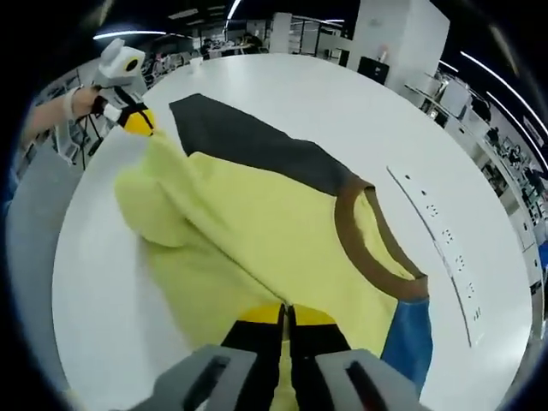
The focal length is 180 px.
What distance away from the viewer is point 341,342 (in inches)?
2.43

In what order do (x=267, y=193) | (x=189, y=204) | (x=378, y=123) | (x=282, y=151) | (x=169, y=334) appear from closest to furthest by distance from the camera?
(x=169, y=334) → (x=189, y=204) → (x=267, y=193) → (x=282, y=151) → (x=378, y=123)

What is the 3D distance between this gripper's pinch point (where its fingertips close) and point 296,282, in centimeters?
0.9

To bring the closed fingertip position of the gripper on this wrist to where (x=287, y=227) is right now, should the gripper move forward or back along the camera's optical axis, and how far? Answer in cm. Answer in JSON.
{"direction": "forward", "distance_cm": 2.7}

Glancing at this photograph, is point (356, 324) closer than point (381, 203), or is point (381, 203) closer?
point (356, 324)

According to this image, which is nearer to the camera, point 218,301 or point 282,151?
point 218,301

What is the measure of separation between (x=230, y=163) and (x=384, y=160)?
0.722ft

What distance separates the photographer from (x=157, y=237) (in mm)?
123

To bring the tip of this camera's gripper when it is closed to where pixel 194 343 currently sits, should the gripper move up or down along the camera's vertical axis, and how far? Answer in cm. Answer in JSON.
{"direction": "down", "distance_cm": 3.6}

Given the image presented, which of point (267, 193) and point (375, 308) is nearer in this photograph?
point (375, 308)

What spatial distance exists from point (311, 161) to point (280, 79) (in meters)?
0.441

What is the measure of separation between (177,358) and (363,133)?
389 millimetres

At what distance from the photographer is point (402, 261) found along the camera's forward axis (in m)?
0.143

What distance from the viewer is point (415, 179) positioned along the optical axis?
0.220 meters

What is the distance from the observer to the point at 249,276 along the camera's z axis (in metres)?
0.128

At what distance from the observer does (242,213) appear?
0.517ft

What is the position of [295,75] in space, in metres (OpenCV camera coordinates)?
(0.042, -0.506, 0.485)

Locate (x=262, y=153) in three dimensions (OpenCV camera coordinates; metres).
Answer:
(-0.026, -0.080, 0.206)

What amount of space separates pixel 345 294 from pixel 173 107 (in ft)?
1.563

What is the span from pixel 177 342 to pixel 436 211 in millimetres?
330

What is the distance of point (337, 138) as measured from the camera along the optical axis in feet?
0.823

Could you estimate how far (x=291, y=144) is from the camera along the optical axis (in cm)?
21.7

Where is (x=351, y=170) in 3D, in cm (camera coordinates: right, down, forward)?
(8.5, -6.1, 21.0)

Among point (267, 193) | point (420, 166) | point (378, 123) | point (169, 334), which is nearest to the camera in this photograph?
point (169, 334)

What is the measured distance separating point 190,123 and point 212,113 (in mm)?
48

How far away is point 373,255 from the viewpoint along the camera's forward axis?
14.2 centimetres

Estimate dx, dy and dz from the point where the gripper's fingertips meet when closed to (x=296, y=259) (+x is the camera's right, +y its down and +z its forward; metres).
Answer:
(-0.001, -0.025, 0.012)
